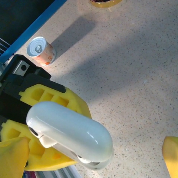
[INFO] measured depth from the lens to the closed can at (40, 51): 46 centimeters
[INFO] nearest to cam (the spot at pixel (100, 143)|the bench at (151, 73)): the spot at pixel (100, 143)
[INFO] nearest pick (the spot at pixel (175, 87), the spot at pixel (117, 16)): the spot at pixel (175, 87)
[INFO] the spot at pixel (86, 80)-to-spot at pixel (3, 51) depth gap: 20 centimeters
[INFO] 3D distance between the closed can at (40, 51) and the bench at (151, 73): 34 centimeters
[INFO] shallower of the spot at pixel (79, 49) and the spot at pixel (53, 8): the spot at pixel (79, 49)
